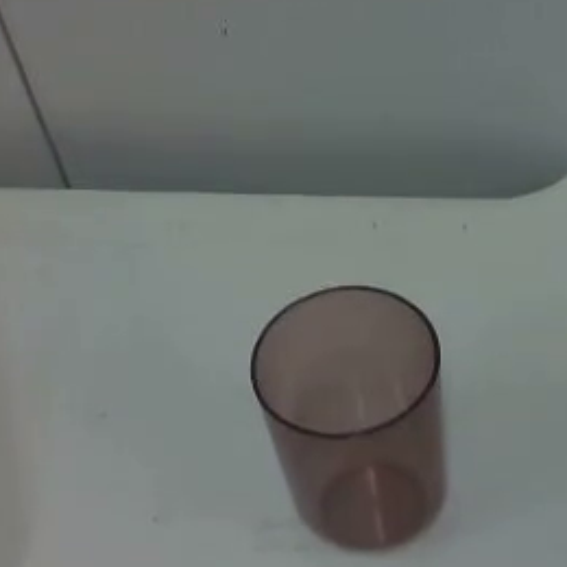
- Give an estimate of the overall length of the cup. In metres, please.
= 0.108
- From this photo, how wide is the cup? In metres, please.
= 0.063
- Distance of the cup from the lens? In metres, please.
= 0.528
